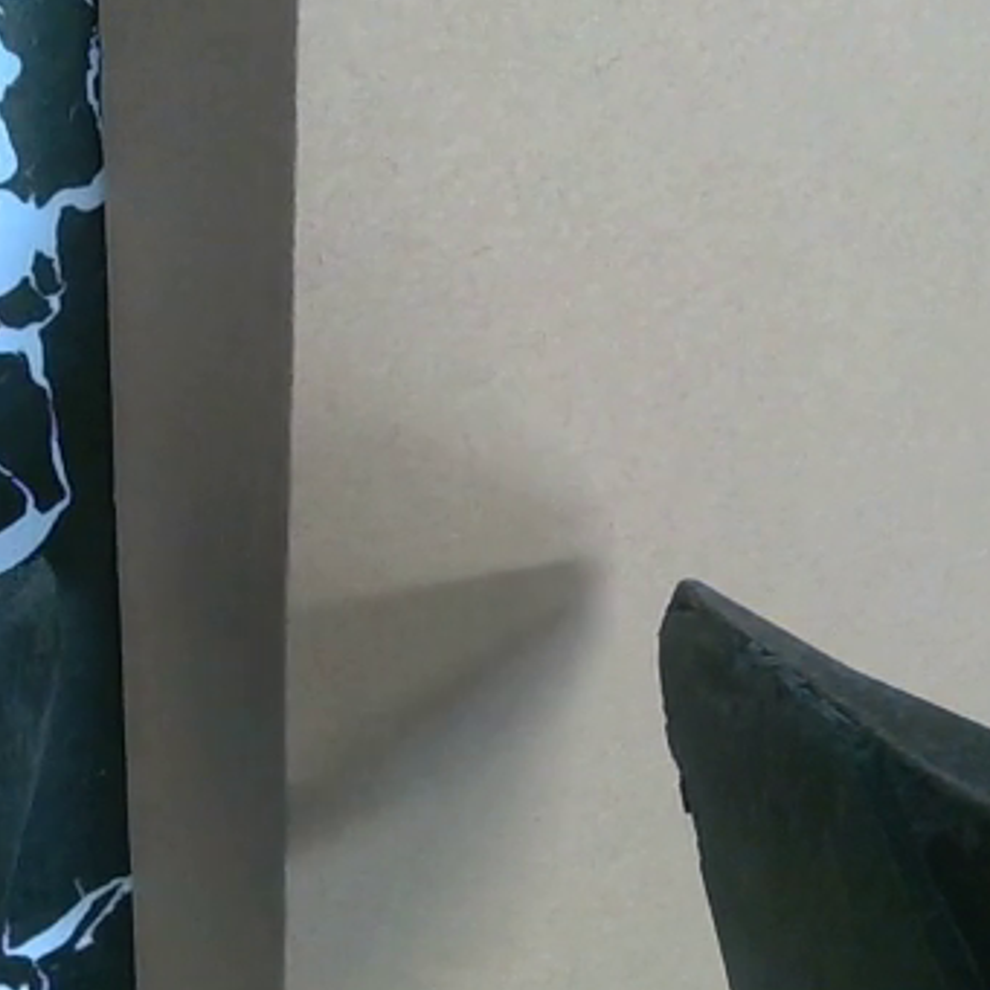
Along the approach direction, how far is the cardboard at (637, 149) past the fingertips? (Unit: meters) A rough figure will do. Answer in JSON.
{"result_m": 0.04}
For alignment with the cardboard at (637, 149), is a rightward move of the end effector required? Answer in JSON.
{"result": true}
